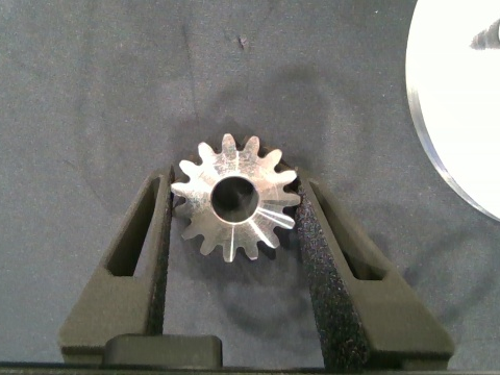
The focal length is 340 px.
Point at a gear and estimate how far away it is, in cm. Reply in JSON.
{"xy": [238, 199], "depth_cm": 12.6}
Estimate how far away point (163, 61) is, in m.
0.128
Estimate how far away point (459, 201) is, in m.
0.131
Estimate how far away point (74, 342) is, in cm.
6.4
